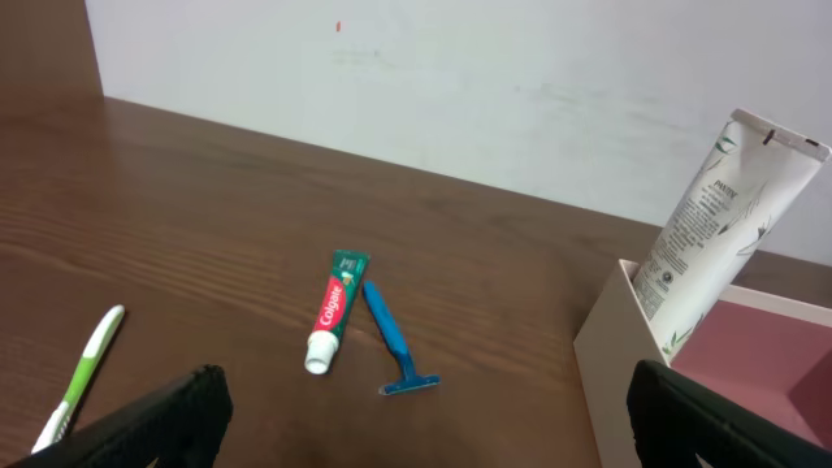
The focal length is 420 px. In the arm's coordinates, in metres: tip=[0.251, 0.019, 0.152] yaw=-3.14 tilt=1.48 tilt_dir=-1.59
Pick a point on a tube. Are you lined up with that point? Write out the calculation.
Tube: pixel (763, 161)
Spot straight below the gripper: below the image
Gap right in the image ≈ 0.181 m
Gap up in the image ≈ 0.149 m
Image right, in the arm's axes = (cos(yaw), sin(yaw)) = (cos(-3.14), sin(-3.14)) = (-1.000, -0.002)
Image up, in the arm's axes = (-sin(yaw), cos(yaw)) = (0.002, -1.000)
Move = gap right × image right + gap up × image up = 0.181 × (-1.000, -0.002) + 0.149 × (0.002, -1.000) = (-0.181, -0.149) m
Goal = tip + move = (0.251, 0.019) + (-0.181, -0.149) = (0.070, -0.130) m
Distance to move = √((-0.181)² + (-0.149)²) = 0.234 m
Lined up (within 0.02 m)? 0.234 ≥ 0.02, so no
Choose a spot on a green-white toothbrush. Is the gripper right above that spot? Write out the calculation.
Green-white toothbrush: pixel (102, 336)
Spot straight below the gripper: below the image
Gap right in the image ≈ -0.179 m
Gap up in the image ≈ 0.134 m
Image right, in the arm's axes = (cos(yaw), sin(yaw)) = (cos(-3.14), sin(-3.14)) = (-1.000, -0.002)
Image up, in the arm's axes = (-sin(yaw), cos(yaw)) = (0.002, -1.000)
Move = gap right × image right + gap up × image up = -0.179 × (-1.000, -0.002) + 0.134 × (0.002, -1.000) = (0.179, -0.134) m
Goal = tip + move = (0.251, 0.019) + (0.179, -0.134) = (0.430, -0.115) m
Distance to move = √(0.179² + (-0.134)²) = 0.224 m
Lined up (within 0.02 m)? 0.224 ≥ 0.02, so no
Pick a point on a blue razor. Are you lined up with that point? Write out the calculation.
Blue razor: pixel (414, 381)
Spot straight below the gripper: below the image
Gap right in the image ≈ 0.030 m
Gap up in the image ≈ 0.133 m
Image right, in the arm's axes = (cos(yaw), sin(yaw)) = (cos(-3.14), sin(-3.14)) = (-1.000, -0.002)
Image up, in the arm's axes = (-sin(yaw), cos(yaw)) = (0.002, -1.000)
Move = gap right × image right + gap up × image up = 0.030 × (-1.000, -0.002) + 0.133 × (0.002, -1.000) = (-0.030, -0.133) m
Goal = tip + move = (0.251, 0.019) + (-0.030, -0.133) = (0.221, -0.114) m
Distance to move = √((-0.030)² + (-0.133)²) = 0.136 m
Lined up (within 0.02 m)? 0.136 ≥ 0.02, so no
